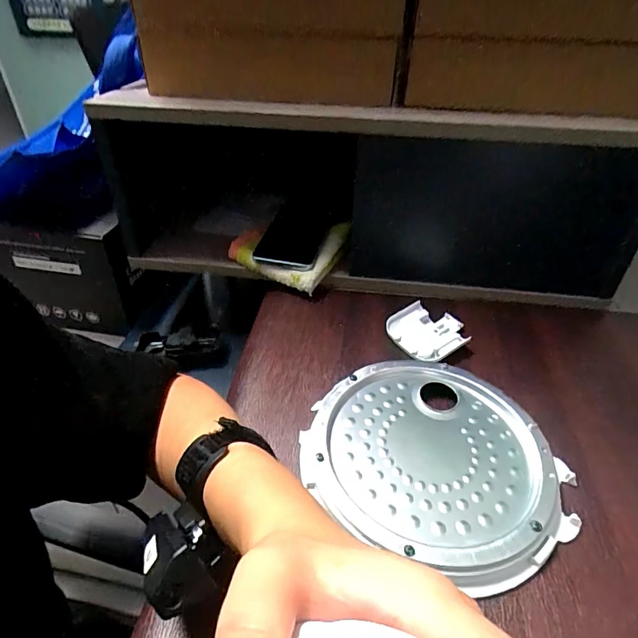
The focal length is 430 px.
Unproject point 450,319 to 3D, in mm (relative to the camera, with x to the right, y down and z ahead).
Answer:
(150, 0, 493)

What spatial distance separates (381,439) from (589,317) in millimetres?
322

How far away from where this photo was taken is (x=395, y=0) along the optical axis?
0.347 m

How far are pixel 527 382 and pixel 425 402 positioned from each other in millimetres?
122

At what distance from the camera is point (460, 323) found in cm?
49.2

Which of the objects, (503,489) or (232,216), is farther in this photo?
(232,216)

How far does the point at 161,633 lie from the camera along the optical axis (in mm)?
258

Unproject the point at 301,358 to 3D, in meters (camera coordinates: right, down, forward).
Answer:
(-0.017, 0.040, 0.437)

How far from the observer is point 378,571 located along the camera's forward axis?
0.142m

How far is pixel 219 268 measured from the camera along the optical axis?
560 millimetres

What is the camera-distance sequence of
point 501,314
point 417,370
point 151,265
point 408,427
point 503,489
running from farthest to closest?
point 151,265 → point 501,314 → point 417,370 → point 408,427 → point 503,489

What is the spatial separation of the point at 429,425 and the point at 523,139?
0.965 ft

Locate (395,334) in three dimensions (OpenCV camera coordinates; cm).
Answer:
(8.2, 1.7, 46.8)

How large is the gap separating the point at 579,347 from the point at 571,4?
41.5cm

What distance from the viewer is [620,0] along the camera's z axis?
1.780 feet

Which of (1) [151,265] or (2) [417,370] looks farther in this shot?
(1) [151,265]

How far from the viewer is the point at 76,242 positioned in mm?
578

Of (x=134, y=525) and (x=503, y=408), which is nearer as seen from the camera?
(x=503, y=408)

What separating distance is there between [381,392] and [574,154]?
310 mm

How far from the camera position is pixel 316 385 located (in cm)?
41.9

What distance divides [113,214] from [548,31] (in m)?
0.603

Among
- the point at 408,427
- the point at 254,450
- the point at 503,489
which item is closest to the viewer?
the point at 254,450

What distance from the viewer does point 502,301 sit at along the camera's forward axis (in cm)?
52.6
